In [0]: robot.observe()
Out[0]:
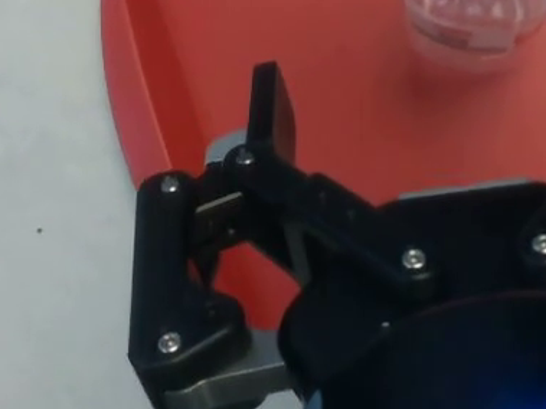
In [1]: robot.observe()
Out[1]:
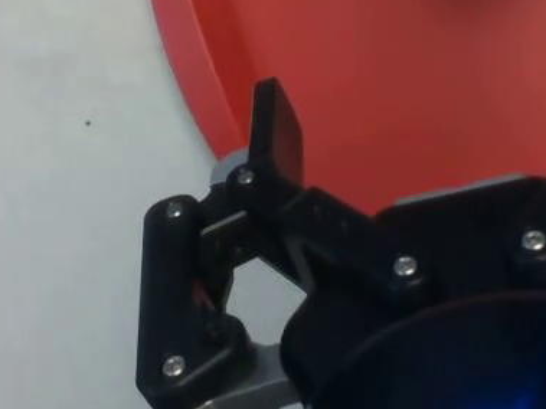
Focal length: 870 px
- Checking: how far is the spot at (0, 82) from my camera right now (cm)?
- 52.4 cm
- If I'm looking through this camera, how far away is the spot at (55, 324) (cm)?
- 54.7 cm
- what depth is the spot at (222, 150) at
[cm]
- 46.8 cm
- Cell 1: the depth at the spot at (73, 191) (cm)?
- 52.6 cm
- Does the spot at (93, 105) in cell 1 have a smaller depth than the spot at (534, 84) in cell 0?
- no
